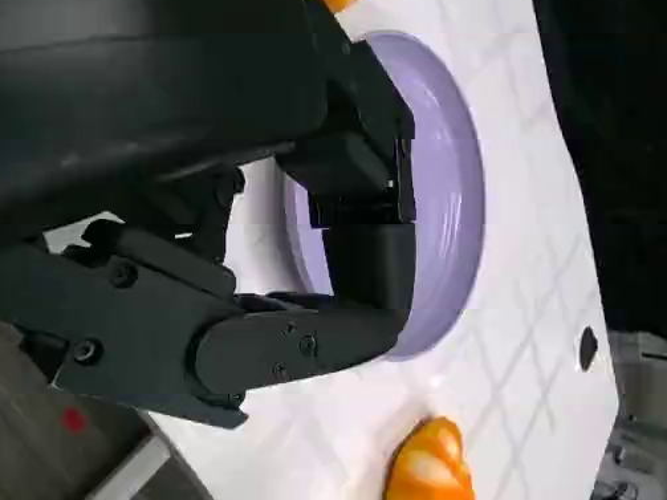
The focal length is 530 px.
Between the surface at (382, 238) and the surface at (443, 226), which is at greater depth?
the surface at (443, 226)
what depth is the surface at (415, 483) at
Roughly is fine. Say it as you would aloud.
thirty-five centimetres
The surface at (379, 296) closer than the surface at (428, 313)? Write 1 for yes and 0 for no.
1
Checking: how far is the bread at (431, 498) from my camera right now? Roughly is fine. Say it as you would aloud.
thirty-four centimetres
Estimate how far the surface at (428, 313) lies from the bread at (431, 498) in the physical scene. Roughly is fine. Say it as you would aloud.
twelve centimetres
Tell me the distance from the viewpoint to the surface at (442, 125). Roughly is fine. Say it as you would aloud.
thirty-seven centimetres
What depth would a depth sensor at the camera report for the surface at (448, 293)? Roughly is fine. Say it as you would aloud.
thirty-seven centimetres
